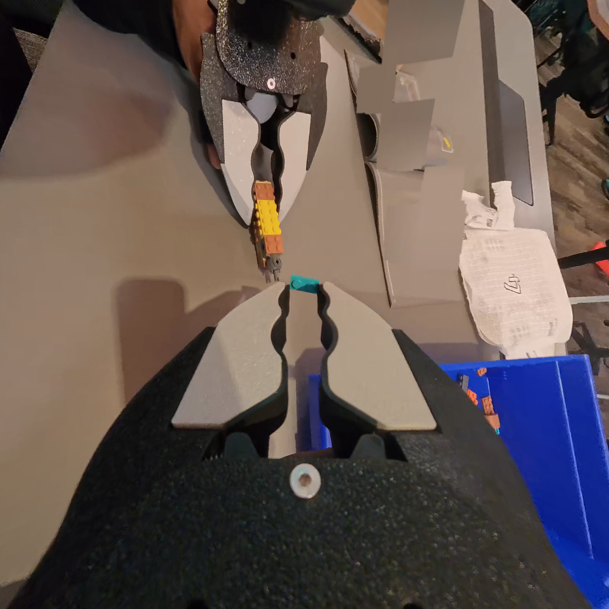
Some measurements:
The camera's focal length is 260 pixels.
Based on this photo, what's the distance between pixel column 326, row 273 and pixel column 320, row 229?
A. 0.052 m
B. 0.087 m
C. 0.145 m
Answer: A. 0.052 m
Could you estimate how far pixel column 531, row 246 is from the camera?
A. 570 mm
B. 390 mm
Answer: B. 390 mm
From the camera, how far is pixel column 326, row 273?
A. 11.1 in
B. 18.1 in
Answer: A. 11.1 in
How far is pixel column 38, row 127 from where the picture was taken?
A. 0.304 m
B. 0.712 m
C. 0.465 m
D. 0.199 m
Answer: D. 0.199 m
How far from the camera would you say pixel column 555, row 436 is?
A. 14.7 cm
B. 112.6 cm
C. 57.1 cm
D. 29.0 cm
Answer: D. 29.0 cm
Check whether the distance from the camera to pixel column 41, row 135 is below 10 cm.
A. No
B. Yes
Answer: A. No
